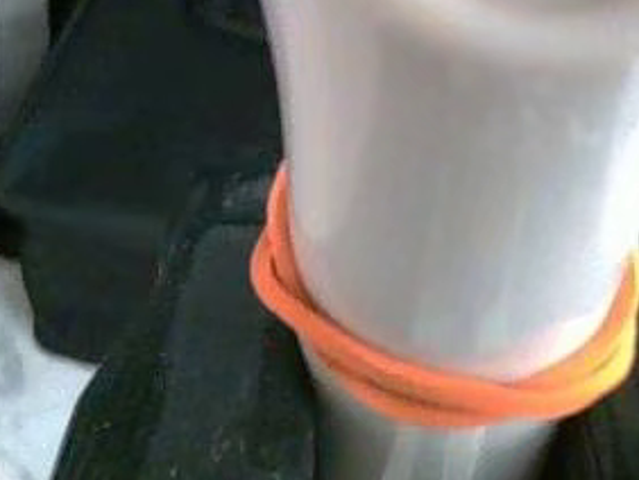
Which is at less depth: pixel [73, 333] or pixel [606, 379]?
=> pixel [606, 379]
Is pixel [300, 256] farther from the camera than pixel [37, 327], or is it the other way around?
=> pixel [37, 327]
Is it pixel [574, 3] or pixel [44, 281] that's farther from the camera?
=> pixel [44, 281]
